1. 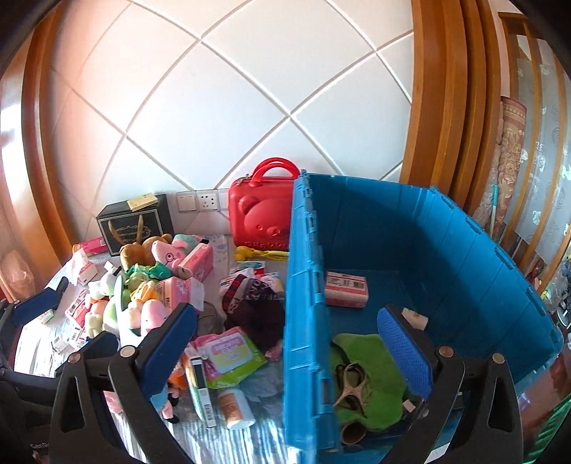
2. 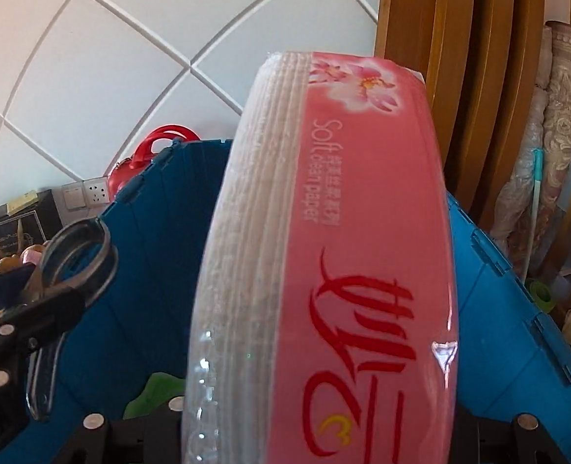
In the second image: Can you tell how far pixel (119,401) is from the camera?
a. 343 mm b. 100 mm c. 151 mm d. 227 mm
d
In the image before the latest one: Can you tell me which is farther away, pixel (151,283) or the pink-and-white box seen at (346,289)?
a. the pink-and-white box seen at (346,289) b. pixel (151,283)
a
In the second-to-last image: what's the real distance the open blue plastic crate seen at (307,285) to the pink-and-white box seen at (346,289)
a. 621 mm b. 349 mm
b
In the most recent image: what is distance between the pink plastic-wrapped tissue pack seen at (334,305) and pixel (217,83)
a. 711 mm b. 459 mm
a
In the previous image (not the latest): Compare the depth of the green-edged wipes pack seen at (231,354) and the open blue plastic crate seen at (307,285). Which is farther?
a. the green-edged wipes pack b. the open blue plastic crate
a
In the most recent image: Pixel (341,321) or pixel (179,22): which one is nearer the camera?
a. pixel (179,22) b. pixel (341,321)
b
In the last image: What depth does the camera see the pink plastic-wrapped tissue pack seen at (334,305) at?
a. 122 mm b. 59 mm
b
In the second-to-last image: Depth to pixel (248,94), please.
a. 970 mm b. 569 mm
b
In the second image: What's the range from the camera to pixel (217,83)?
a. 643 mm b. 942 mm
a
